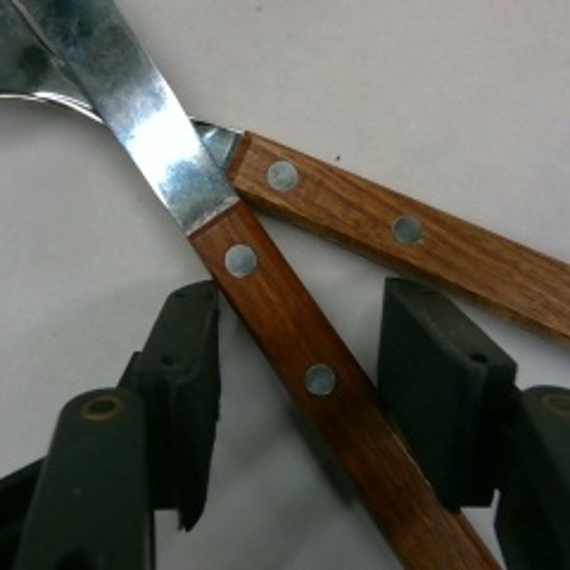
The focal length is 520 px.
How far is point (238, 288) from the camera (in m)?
0.099
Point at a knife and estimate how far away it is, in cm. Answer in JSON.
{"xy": [81, 29], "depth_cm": 10.0}
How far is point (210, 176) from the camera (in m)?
0.101
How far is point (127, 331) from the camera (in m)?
0.110
